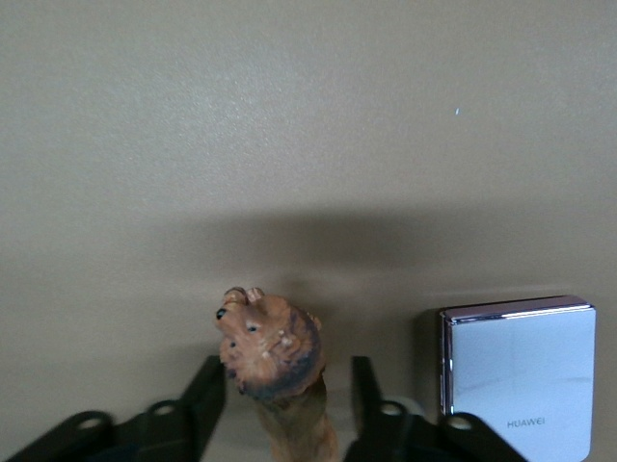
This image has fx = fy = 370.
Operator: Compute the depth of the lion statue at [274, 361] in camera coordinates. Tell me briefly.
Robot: The depth of the lion statue at [274, 361] is 11.5 cm.
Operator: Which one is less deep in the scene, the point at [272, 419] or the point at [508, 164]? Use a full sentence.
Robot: Out of the point at [272, 419] and the point at [508, 164], closest to the camera is the point at [272, 419].
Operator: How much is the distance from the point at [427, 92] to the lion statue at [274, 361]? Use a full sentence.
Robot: The vector from the point at [427, 92] to the lion statue at [274, 361] has a length of 13.9 cm.
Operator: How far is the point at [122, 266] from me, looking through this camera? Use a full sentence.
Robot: Looking through the camera, the point at [122, 266] is about 18.3 cm away.
